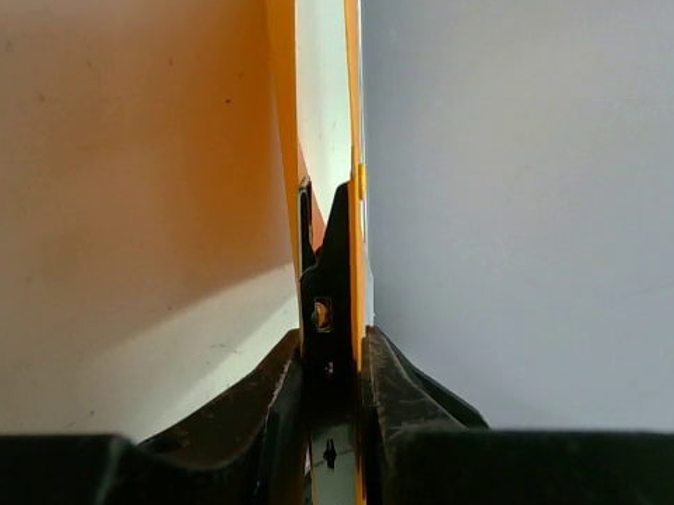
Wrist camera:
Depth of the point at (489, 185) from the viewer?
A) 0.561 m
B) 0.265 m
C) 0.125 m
A)
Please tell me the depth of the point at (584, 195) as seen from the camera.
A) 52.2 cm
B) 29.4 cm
A)
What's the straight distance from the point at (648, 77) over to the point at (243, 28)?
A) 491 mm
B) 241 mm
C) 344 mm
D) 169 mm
C)
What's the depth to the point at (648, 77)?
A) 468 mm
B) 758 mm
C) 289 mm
A)
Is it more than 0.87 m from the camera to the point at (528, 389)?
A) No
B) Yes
A)
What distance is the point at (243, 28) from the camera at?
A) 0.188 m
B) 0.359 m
B)
